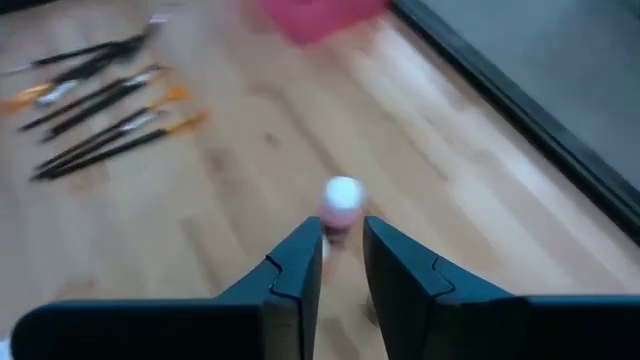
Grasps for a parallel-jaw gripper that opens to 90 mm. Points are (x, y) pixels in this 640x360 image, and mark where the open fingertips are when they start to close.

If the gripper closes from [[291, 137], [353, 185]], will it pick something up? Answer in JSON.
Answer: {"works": false, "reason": "finger_hits_object"}

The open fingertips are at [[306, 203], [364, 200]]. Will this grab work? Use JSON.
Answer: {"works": true}

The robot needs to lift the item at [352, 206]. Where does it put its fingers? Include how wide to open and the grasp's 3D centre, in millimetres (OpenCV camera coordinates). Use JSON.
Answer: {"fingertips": [[308, 201], [370, 220]], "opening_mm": 53, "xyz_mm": [17, 28, 270]}

